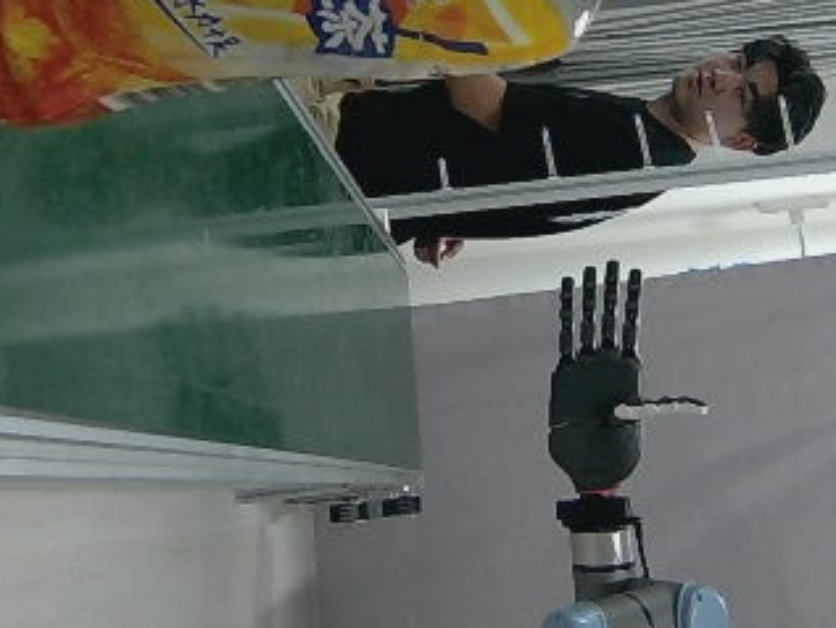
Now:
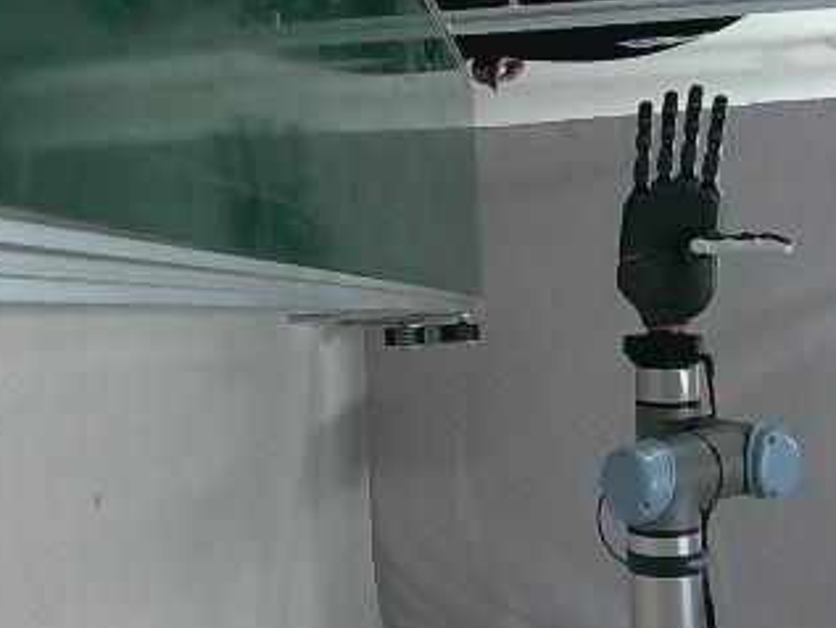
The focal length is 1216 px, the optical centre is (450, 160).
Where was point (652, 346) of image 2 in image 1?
[584, 511]
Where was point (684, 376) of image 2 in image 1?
[616, 538]
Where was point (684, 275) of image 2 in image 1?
[610, 440]
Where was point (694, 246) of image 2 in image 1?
[618, 412]
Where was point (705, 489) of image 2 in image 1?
out of view
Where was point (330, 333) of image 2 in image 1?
[279, 512]
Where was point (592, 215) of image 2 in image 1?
[528, 385]
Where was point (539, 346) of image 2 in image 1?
[483, 517]
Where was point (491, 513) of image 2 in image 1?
out of view
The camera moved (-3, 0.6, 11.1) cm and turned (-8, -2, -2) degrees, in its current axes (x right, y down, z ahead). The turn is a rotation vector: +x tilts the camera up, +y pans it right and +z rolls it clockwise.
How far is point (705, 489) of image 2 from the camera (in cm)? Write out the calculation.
In image 1: out of view, so can't triangulate
Depth by eye: about 124.8 cm
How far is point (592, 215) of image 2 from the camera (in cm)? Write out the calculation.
In image 1: (528, 385)
Lens distortion: small
Without the rotation = (528, 385) rotated by (8, 2, 2) degrees = (564, 216)
Disparity in x = 564 - 592 = -28 px
Pixels from centre = 564 - 450 = 114 px
Depth = (focal length * move right - pixels from centre * move ahead) / disparity = (1216 * (-3) - 114 * 11.1) / (-28) = (-3648 - 1265.4) / (-28) = -4913.4 / (-28) = 175.5 cm
